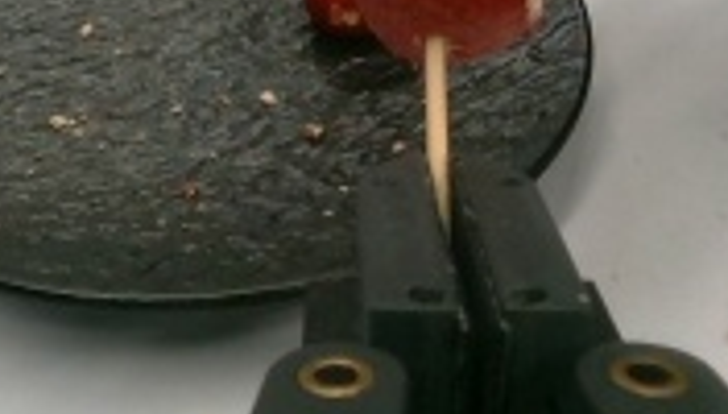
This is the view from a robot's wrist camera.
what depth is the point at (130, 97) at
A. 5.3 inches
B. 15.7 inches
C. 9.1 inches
C. 9.1 inches
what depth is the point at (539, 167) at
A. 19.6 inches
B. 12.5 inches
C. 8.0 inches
C. 8.0 inches
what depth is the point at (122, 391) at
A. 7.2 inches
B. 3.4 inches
A. 7.2 inches
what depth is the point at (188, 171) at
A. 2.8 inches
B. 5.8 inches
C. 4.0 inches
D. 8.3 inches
D. 8.3 inches
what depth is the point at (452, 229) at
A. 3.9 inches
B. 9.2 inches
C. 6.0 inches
A. 3.9 inches
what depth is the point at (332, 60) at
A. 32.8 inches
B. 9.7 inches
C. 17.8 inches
B. 9.7 inches
